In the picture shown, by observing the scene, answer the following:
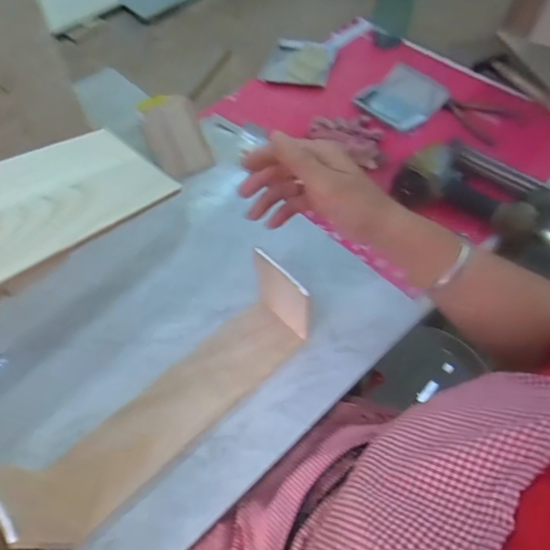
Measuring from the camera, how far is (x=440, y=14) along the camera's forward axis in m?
1.020

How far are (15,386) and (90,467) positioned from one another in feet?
0.522

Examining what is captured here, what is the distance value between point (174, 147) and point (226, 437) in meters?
0.467

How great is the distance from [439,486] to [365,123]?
25.79 inches

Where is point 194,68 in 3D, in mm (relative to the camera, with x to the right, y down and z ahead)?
(-180, -463, 957)

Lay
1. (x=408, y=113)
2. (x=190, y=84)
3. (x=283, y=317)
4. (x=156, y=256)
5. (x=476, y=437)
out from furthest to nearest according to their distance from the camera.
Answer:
(x=190, y=84), (x=408, y=113), (x=156, y=256), (x=283, y=317), (x=476, y=437)

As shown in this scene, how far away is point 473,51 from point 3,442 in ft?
3.486

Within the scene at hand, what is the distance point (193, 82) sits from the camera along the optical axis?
96.9 cm

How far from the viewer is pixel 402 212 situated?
1.229 ft

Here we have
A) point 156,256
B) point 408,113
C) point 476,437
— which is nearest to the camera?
point 476,437

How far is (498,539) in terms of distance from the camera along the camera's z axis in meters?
0.209

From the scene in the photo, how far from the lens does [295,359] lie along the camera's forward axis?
533mm

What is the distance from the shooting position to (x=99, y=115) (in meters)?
0.852

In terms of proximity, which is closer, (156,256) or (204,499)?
(204,499)

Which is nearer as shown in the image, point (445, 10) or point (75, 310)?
point (75, 310)

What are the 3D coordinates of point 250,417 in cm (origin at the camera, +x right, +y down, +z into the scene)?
(-2.9, 16.7, 49.8)

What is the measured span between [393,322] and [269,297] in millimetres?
165

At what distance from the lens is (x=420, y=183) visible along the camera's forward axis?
2.043ft

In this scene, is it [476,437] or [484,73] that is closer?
[476,437]

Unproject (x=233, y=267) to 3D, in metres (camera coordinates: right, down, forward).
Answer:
(-0.060, -0.011, 0.609)

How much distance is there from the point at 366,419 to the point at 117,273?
398mm

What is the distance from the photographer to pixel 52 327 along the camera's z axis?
55.4 cm

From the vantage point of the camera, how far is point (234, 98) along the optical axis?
846 mm
